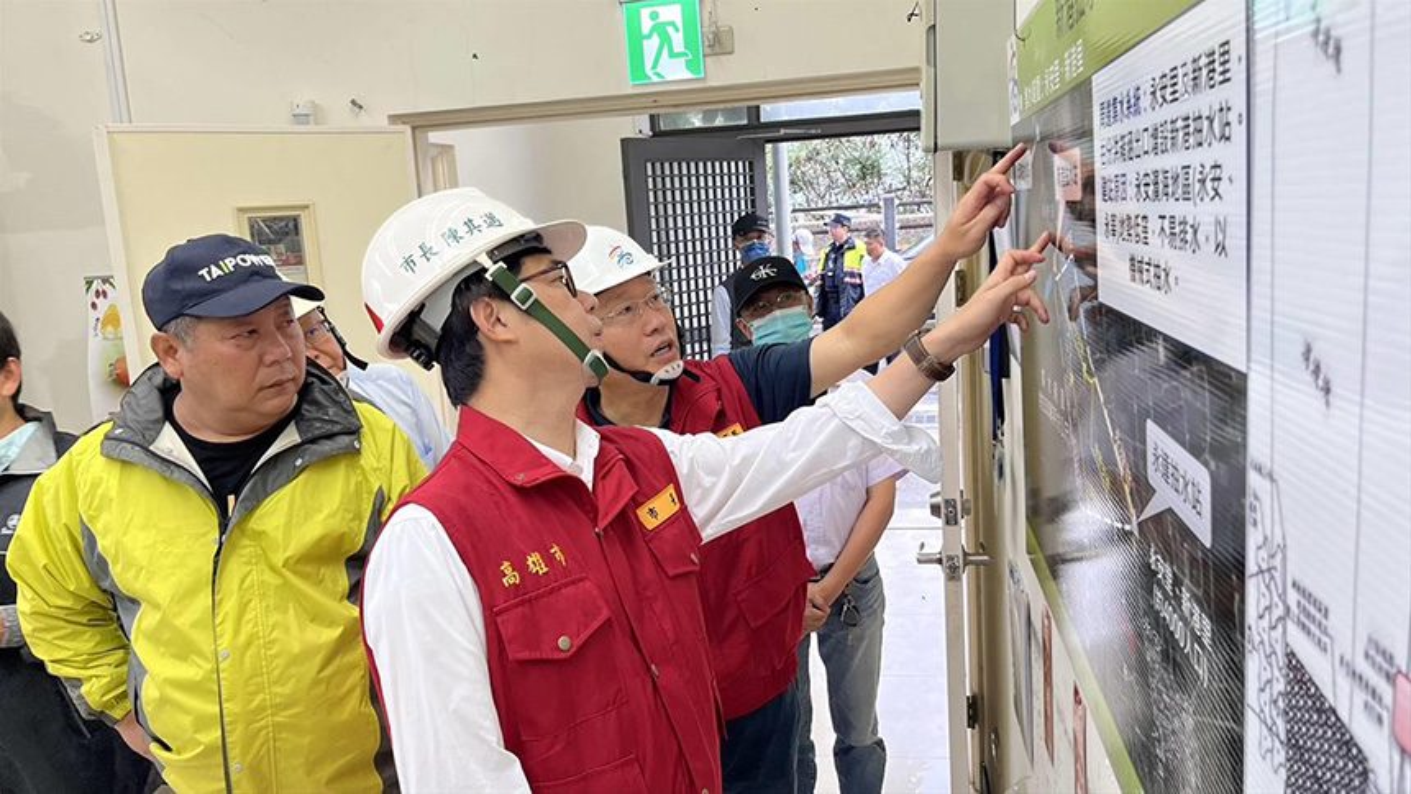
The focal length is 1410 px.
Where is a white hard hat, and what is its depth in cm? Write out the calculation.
Pixel: (442, 258)
Opposite edges: (363, 301), (575, 220)
Span in the image = sqrt((575 - 363)**2 + (301 - 220)**2) = 227 px
True span ~ 26.1 cm
Distance = focal length * true span / span in the image = 1410 * 26.1 / 227 = 162.1 cm
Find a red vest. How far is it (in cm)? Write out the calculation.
Pixel: (744, 560)
Opposite edges: (714, 360), (767, 701)
Span in the image = sqrt((767 - 714)**2 + (701 - 360)**2) = 345 px
True span ~ 50.6 cm
Distance = focal length * true span / span in the image = 1410 * 50.6 / 345 = 206.8 cm
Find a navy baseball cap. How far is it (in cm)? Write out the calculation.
Pixel: (215, 281)
Opposite edges: (143, 286), (322, 291)
Span in the image = sqrt((322 - 143)**2 + (291 - 286)**2) = 179 px
True span ~ 24.4 cm
Distance = focal length * true span / span in the image = 1410 * 24.4 / 179 = 192.2 cm
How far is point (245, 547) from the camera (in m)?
1.896
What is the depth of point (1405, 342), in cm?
84.1
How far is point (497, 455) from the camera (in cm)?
154.6
